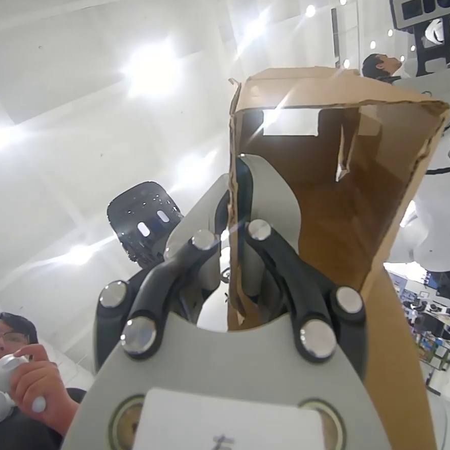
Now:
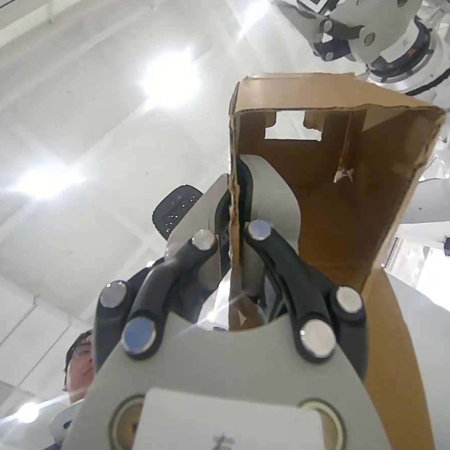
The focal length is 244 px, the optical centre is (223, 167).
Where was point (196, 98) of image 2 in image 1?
[174, 94]
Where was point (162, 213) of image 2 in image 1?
[119, 206]
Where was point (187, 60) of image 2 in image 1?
[175, 55]
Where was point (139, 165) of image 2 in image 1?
[97, 146]
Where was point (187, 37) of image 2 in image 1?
[182, 33]
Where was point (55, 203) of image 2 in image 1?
out of view
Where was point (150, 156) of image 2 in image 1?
[112, 139]
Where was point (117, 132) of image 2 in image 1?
[83, 105]
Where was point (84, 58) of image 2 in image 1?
[68, 17]
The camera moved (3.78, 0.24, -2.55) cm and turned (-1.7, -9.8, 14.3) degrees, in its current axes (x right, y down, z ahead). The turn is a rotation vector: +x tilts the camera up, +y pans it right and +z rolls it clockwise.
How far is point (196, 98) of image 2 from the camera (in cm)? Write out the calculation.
Same point in image 1: (174, 94)
Lens distortion: small
With the camera's turn undone = (174, 94) rotated by (1.7, 9.8, -14.3) degrees = (199, 97)
Parallax in x = 199 − 196 = 3 px, too small to triangulate
Estimated depth ≈ 366.6 cm
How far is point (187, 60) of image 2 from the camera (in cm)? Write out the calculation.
Same point in image 1: (175, 55)
Lens distortion: small
With the camera's turn undone = (175, 55) rotated by (1.7, 9.8, -14.3) degrees = (190, 60)
Parallax in x = 190 − 187 = 3 px, too small to triangulate
Estimated depth ≈ 354.1 cm
